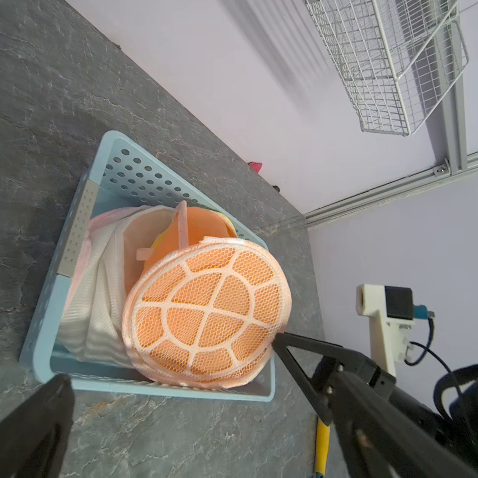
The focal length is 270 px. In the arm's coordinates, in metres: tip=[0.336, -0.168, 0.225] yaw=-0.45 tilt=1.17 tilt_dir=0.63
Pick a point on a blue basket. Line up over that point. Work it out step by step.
Blue basket: pixel (126, 178)
Where the gripper would land: (11, 386)
Error right in the image ≈ 0.047 m
Error up in the image ≈ 0.201 m
Image right, in the arm's axes = (cos(yaw), sin(yaw)) = (cos(-0.45), sin(-0.45)) = (0.900, -0.435)
Image up, in the arm's axes = (-sin(yaw), cos(yaw)) = (0.435, 0.900)
Move = error right × image right + error up × image up = 0.047 × (0.900, -0.435) + 0.201 × (0.435, 0.900) = (0.130, 0.160) m
Target = tip + move = (0.336, -0.168) + (0.130, 0.160) = (0.466, -0.008) m
Distance to move = √(0.130² + 0.160²) = 0.206 m
Already lined up (within 0.02 m)? 0.206 ≥ 0.02, so no
